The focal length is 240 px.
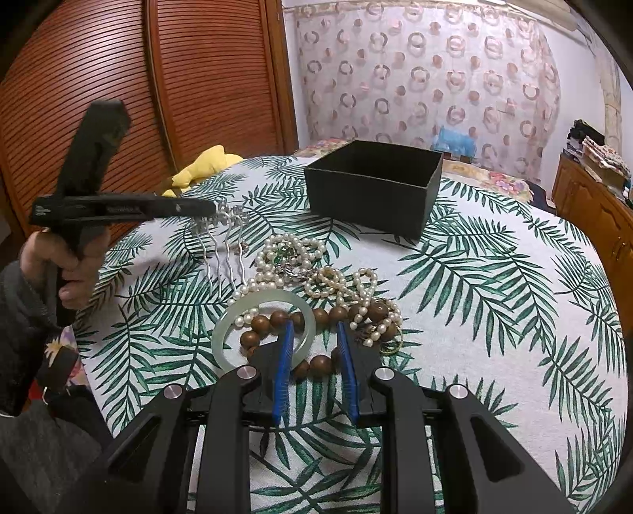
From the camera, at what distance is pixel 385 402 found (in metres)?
0.066

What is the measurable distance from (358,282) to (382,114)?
2.106m

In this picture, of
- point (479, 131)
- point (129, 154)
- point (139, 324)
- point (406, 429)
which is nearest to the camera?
point (406, 429)

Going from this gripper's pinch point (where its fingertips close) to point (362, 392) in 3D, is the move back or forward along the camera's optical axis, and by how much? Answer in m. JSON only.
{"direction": "back", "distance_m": 0.058}

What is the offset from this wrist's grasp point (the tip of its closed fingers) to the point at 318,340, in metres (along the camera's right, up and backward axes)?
(0.001, -0.013, -0.029)

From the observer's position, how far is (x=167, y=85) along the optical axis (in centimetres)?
62.7

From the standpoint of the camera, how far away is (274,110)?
1204mm

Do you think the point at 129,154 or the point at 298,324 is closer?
the point at 298,324

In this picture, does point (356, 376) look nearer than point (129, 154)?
Yes

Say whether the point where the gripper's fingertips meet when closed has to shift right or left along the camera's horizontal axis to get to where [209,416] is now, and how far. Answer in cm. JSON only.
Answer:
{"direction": "left", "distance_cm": 3.2}

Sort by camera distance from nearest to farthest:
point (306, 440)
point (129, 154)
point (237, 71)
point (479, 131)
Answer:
point (306, 440)
point (129, 154)
point (237, 71)
point (479, 131)

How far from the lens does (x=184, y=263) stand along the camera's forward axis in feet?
0.790

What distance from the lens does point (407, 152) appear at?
277 millimetres

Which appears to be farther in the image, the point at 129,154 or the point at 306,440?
the point at 129,154

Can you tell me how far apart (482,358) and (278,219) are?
0.245 metres

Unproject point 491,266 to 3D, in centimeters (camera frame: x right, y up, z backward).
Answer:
(16.3, 0.0, -18.3)

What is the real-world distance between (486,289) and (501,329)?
0.040m

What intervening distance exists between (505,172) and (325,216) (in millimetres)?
2052

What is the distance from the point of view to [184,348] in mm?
162

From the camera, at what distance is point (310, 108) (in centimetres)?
200.8

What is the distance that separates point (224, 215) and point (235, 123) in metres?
1.080

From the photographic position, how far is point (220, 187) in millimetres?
388

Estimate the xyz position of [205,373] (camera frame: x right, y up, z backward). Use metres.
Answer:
(-0.076, -0.074, -0.145)

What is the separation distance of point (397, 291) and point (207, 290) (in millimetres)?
163

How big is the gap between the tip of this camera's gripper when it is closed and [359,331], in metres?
0.030

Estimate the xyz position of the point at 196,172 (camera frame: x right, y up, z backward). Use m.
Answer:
(-0.374, 0.298, -0.664)

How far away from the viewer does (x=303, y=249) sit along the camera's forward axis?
0.215 meters
